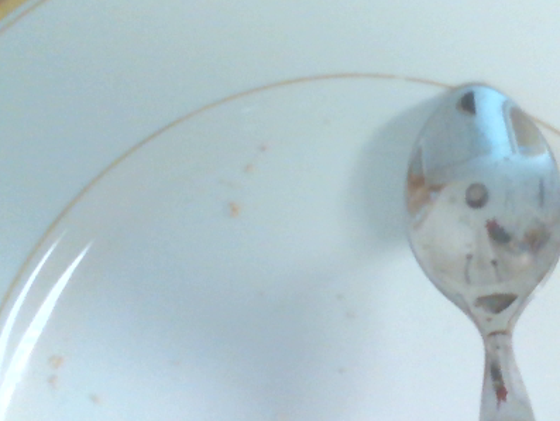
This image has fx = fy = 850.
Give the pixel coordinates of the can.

The camera can't see the can from here.

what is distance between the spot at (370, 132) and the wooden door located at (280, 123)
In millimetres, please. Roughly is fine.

This image doesn't seem to have a wooden door in it.

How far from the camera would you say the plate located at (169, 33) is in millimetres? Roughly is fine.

189 millimetres

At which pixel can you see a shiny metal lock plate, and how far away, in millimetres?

This photo doesn't show any shiny metal lock plate.

